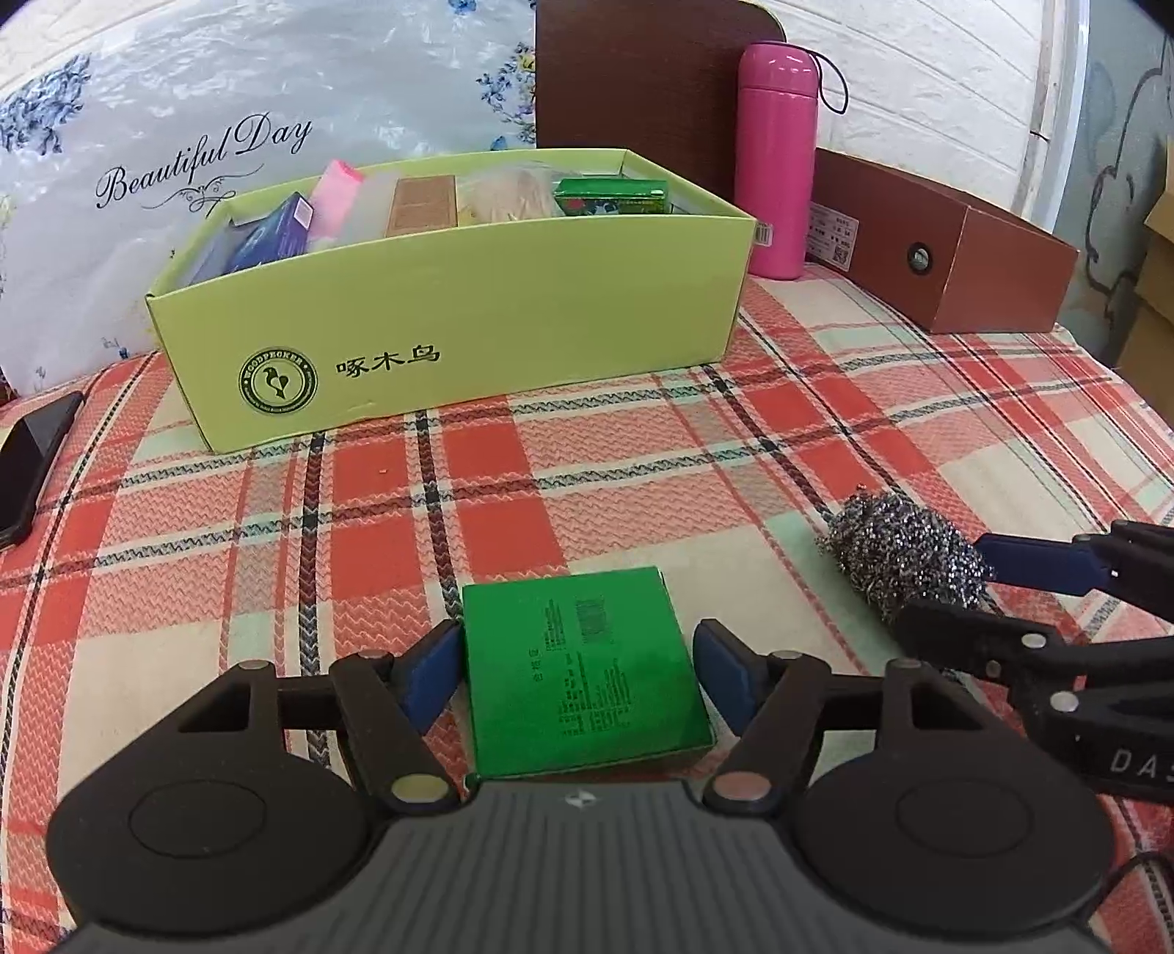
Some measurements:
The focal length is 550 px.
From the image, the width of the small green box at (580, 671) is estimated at 2.2 in.
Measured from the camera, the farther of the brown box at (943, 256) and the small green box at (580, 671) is the brown box.
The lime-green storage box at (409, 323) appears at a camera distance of 8.4 in.
